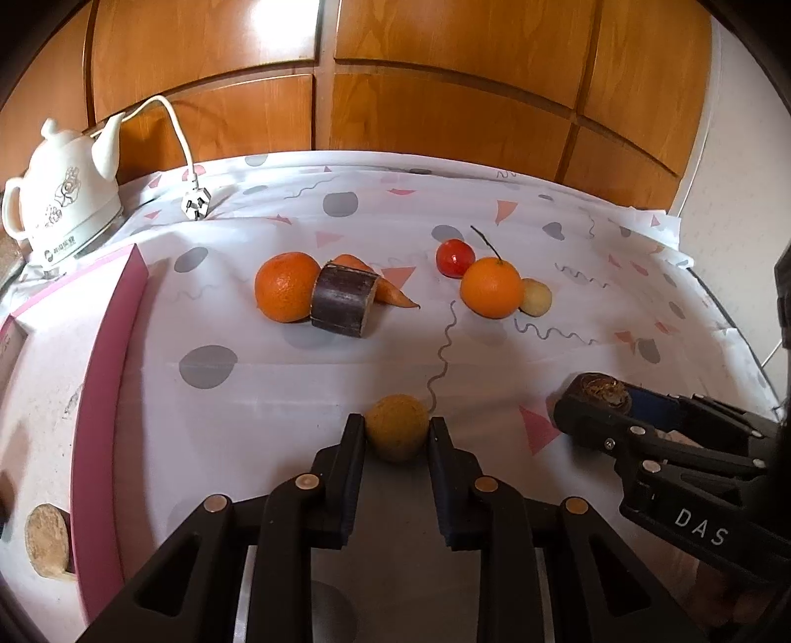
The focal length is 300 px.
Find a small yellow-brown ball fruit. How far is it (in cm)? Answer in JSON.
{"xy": [395, 433], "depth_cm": 10.7}
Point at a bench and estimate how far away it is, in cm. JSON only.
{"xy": [494, 207], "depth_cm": 26.8}
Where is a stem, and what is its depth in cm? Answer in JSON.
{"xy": [487, 242], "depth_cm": 25.8}
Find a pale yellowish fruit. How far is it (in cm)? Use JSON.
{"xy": [536, 297], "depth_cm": 18.3}
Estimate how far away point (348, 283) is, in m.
0.14
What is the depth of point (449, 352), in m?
0.16
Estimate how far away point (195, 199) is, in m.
0.23
